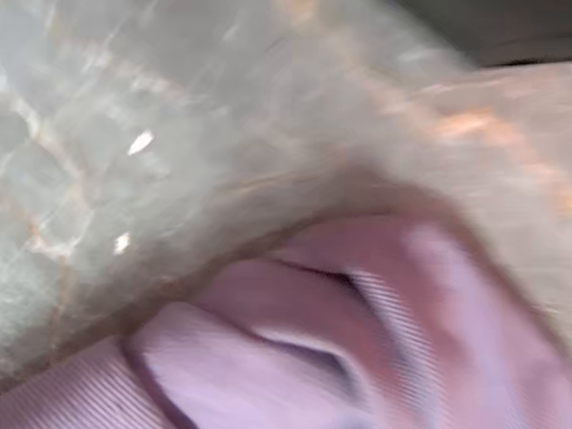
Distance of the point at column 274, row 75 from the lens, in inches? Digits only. 7.3
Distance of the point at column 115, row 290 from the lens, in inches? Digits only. 7.3
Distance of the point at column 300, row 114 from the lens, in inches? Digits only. 7.5
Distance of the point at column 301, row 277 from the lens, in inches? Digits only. 7.0
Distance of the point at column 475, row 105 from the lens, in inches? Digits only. 8.3
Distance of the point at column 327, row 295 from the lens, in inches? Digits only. 7.0
